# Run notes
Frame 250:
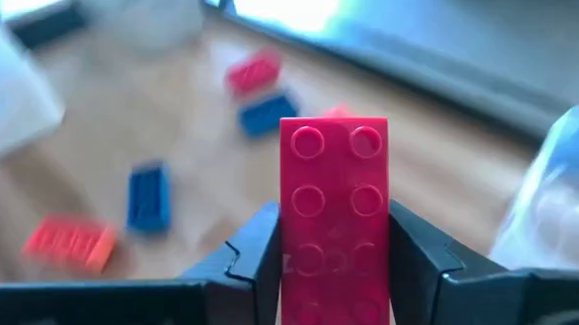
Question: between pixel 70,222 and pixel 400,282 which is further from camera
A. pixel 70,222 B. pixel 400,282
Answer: A.

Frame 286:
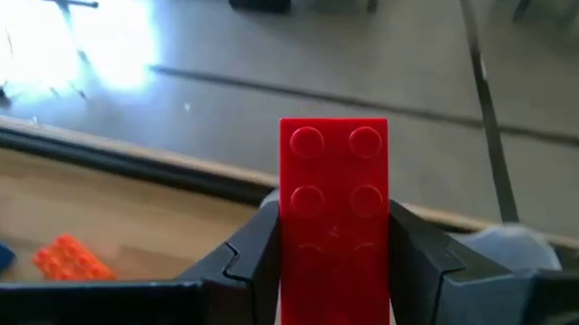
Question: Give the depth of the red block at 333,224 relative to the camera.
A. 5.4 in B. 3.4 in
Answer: B.

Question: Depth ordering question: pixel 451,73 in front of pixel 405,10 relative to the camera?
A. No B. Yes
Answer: B.

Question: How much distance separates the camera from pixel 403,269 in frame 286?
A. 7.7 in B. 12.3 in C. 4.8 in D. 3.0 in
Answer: D.

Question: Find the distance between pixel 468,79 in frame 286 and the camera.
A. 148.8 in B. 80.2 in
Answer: B.

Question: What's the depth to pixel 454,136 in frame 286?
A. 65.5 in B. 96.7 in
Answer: A.

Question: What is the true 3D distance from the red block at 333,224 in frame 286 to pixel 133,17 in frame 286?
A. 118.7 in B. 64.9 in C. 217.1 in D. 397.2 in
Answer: A.

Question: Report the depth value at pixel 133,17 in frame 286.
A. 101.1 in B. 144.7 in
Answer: A.

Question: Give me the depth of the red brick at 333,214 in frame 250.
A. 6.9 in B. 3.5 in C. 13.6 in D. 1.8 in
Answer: B.

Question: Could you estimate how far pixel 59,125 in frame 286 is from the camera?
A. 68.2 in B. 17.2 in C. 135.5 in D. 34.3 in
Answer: A.

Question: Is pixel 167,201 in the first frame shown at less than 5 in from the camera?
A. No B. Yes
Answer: A.

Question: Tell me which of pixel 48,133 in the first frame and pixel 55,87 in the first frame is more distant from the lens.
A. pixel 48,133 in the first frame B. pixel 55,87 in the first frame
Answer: B.

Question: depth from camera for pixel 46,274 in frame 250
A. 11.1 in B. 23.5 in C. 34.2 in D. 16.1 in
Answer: A.

